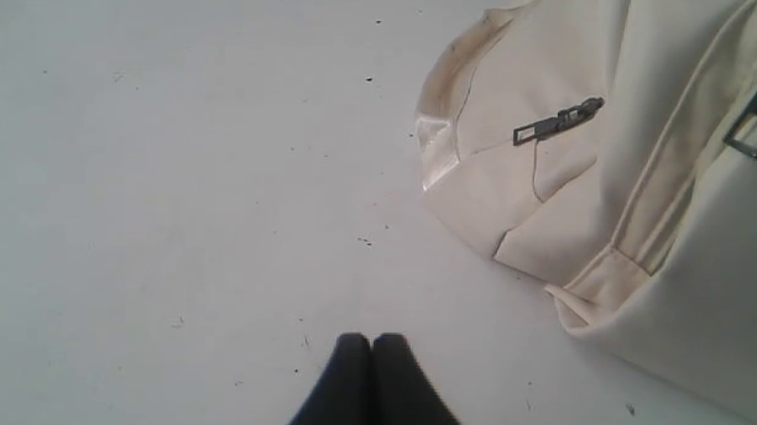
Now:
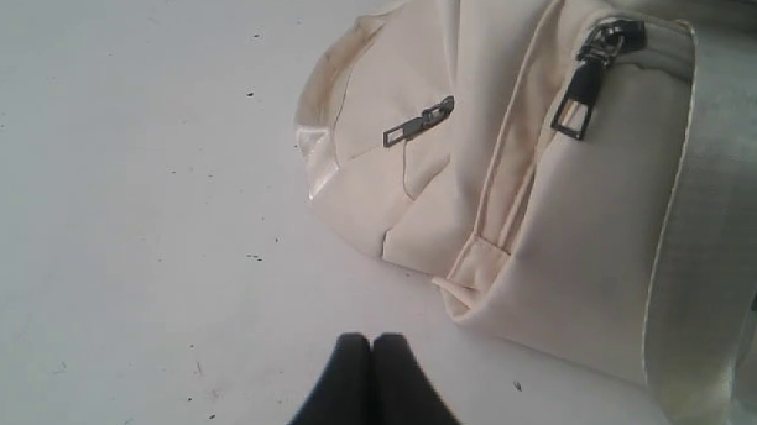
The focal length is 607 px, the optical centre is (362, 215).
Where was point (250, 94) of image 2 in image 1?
[369, 79]
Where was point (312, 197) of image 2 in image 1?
[426, 188]
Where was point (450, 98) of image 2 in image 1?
[594, 100]
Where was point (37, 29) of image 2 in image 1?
[172, 0]
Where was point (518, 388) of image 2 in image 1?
[632, 413]
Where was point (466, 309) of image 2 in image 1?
[584, 323]
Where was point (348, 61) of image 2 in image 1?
[473, 53]
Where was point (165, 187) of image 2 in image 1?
[282, 163]
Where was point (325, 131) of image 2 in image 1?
[448, 123]
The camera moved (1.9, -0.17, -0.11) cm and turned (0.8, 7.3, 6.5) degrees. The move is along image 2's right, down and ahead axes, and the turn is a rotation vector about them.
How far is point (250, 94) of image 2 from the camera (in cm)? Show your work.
Same point in image 1: (369, 79)
Lens distortion: small
Corrected for the turn = (369, 79) rotated by (-0.8, -7.3, -6.5) degrees = (276, 91)
Parallax in x = 276 - 250 = 26 px
Pixels from centre = 276 - 362 = -86 px
Depth = (focal length * move right - pixels from centre * move ahead) / parallax = (607 * 1.9 - (-86) * (-0.11)) / 26 = (1153.3 - 9.46) / 26 = 1143.84 / 26 = 44.0 cm
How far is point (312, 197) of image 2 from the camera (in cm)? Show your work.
Same point in image 1: (426, 188)
Lens distortion: small
Corrected for the turn = (426, 188) rotated by (-0.8, -7.3, -6.5) degrees = (346, 194)
Parallax in x = 346 - 312 = 34 px
Pixels from centre = 346 - 362 = -16 px
Depth = (focal length * move right - pixels from centre * move ahead) / parallax = (607 * 1.9 - (-16) * (-0.11)) / 34 = (1153.3 - 1.76) / 34 = 1151.54 / 34 = 33.9 cm
